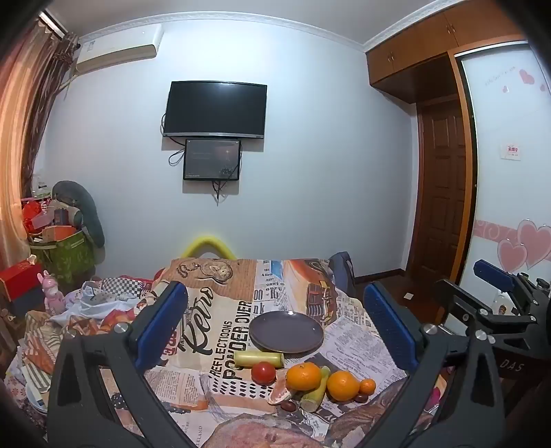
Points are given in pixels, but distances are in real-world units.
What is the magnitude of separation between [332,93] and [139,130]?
1.618m

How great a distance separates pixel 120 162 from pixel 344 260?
6.378 feet

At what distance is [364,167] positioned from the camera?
1.796m

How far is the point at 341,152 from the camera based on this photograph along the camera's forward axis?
1704 millimetres

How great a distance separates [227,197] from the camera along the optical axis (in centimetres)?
151.7

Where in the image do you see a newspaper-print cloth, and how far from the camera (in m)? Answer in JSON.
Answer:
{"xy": [220, 330], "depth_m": 0.492}

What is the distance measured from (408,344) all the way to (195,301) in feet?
2.053

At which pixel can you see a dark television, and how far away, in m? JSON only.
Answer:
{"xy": [215, 109], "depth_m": 1.300}

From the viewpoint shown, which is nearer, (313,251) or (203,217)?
(203,217)

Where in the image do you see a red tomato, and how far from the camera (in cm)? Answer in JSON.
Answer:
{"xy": [263, 372], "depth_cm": 33.3}

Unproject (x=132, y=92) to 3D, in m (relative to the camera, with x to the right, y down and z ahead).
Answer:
(-1.130, -1.013, 1.138)

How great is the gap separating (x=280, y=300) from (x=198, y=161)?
3.572 feet

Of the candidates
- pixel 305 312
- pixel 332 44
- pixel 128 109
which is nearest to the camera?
pixel 305 312

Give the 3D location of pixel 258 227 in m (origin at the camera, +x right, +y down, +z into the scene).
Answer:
(-0.134, 0.040, 1.619)

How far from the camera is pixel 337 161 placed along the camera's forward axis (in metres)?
1.706

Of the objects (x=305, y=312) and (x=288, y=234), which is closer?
(x=305, y=312)

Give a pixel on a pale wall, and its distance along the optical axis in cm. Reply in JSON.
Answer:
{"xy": [310, 155], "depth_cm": 163.0}

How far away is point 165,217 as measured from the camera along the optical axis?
4.617ft

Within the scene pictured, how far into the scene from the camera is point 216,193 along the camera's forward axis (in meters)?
1.490

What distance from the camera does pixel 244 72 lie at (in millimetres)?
1360

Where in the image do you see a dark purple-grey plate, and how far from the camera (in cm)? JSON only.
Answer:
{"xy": [287, 332], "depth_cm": 51.1}

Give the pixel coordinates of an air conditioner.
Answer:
[118, 46]

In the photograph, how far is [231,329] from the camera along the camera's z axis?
503 millimetres
